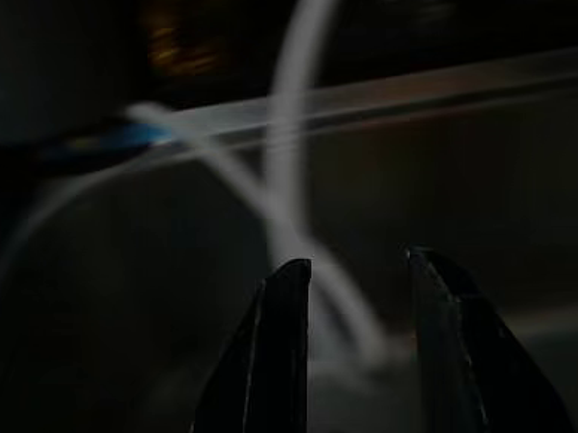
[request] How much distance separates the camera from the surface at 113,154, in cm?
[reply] 33.7 cm
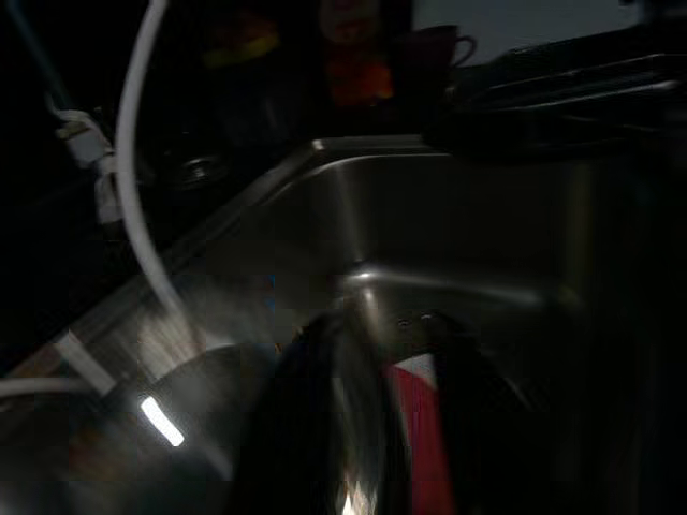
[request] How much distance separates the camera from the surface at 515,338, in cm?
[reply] 48.4 cm
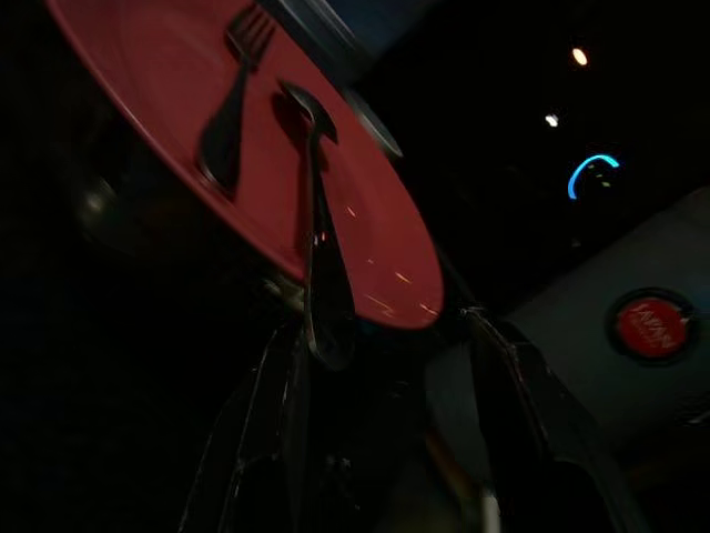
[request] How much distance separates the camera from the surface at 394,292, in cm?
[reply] 21.0 cm
